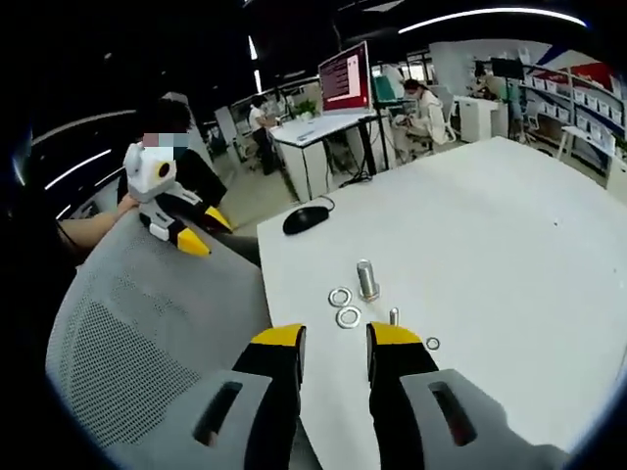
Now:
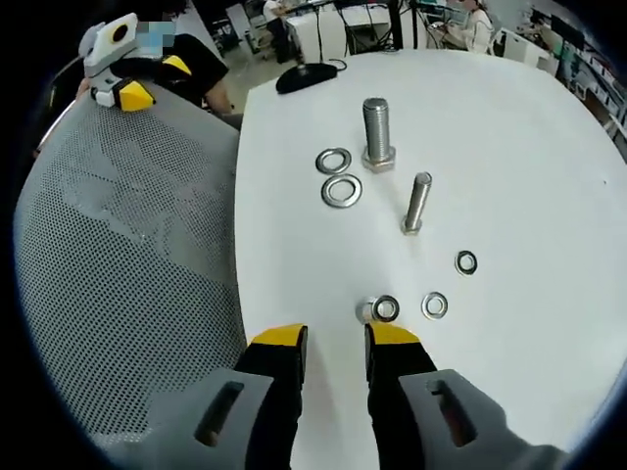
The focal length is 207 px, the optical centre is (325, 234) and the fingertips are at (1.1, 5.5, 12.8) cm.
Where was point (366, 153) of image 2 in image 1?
[361, 291]
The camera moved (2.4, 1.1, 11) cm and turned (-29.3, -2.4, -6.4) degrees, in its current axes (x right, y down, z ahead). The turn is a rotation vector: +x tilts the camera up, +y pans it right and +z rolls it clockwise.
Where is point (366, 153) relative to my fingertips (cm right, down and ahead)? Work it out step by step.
In image 1: (361, 291)
Lens distortion: too large to triangulate
Estimated depth ~ 17.8 cm
Right of the camera ~ 3.8 cm
Down from the camera ~ -7.5 cm
Offset = (right, down, depth) - fingertips = (3.8, -7.5, 17.8) - (1.1, 5.5, 12.8) = (2.7, -13.0, 5.0) cm
Between the fingers? no
